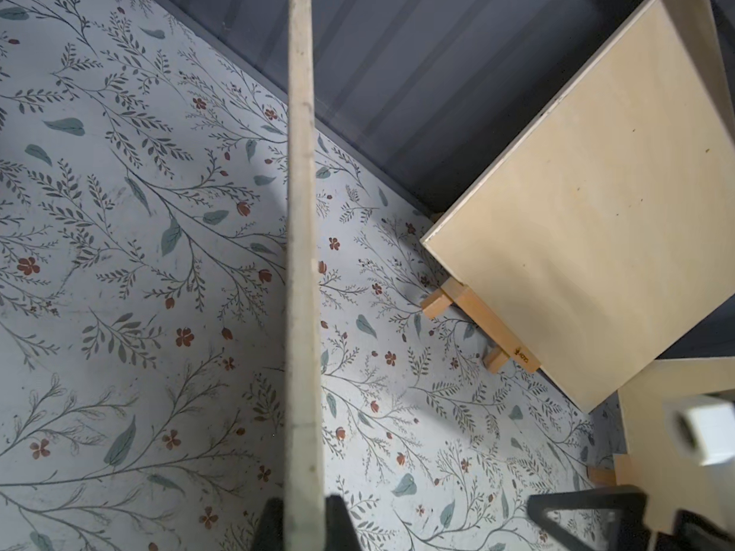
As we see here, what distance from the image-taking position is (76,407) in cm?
25.4

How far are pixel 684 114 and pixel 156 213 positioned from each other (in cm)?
52.5

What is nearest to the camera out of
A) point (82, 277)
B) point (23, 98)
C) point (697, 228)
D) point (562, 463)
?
point (82, 277)

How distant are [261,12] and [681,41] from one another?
1.406 ft

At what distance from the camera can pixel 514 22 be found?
460 millimetres

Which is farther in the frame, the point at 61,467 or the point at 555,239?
the point at 555,239

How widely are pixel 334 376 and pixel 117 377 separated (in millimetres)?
204

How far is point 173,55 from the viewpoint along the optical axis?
432 millimetres

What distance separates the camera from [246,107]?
472 millimetres

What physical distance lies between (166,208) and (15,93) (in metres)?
0.15

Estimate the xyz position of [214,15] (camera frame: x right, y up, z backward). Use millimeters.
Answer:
(-199, 311, -496)

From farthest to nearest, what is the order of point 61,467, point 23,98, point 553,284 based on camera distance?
point 553,284 > point 23,98 > point 61,467

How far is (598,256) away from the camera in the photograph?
0.51 meters

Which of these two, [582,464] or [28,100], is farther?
[582,464]

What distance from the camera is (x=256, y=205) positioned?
1.398ft

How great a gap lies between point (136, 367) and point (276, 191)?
24.0 centimetres

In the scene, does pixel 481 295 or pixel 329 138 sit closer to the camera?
pixel 481 295

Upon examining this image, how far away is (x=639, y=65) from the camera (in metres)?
0.42

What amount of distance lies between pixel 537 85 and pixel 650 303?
301 mm

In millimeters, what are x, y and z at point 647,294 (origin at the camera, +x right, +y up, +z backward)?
(344, -24, -571)

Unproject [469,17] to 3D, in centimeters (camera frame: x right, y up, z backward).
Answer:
(10.4, 25.8, -46.2)

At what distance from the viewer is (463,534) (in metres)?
0.44

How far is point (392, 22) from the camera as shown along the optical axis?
476 millimetres
